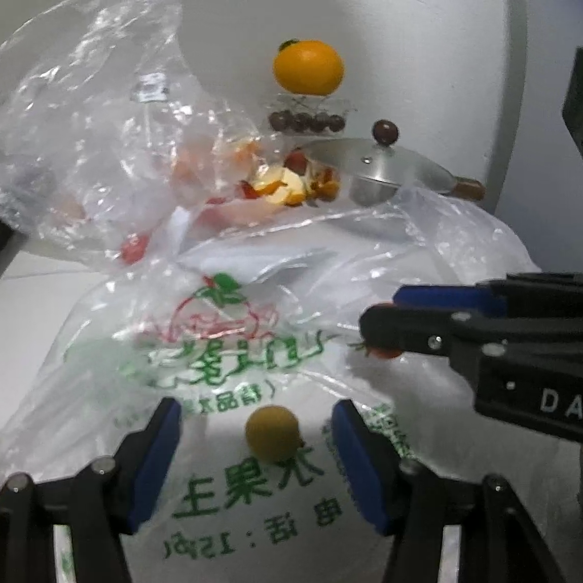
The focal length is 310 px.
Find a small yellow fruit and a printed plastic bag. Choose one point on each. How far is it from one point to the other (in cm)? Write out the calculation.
Small yellow fruit: pixel (271, 429), depth ≈ 12.7 cm
Printed plastic bag: pixel (255, 559), depth ≈ 10.5 cm
Gap across the image ≈ 5.5 cm
Depth gap = 12.7 - 10.5 = 2.2 cm
Distance = sqrt(gap across the image^2 + depth gap^2) = sqrt(5.5^2 + 2.2^2) = 5.9 cm
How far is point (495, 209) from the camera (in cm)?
41.0
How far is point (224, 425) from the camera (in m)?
0.152
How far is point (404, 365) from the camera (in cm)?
16.7
